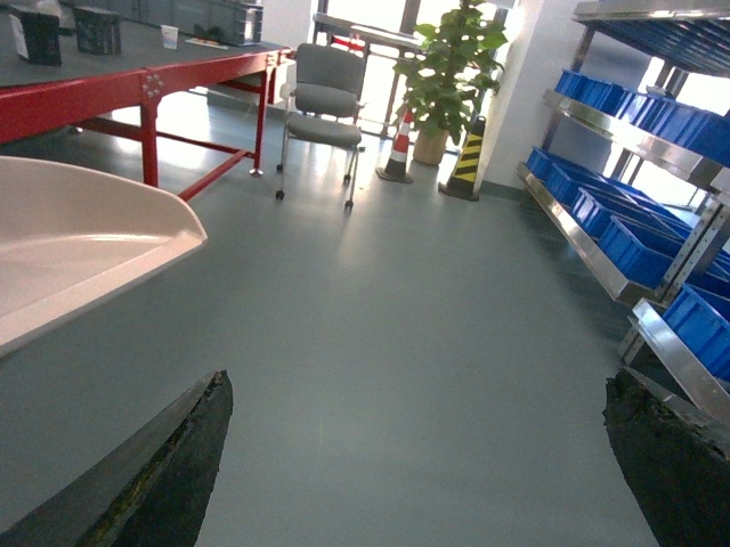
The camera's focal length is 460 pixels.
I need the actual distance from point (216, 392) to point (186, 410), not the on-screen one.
0.8 centimetres
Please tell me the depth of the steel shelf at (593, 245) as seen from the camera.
239.7 centimetres
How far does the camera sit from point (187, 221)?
32.2 centimetres
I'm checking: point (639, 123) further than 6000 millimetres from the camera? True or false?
false
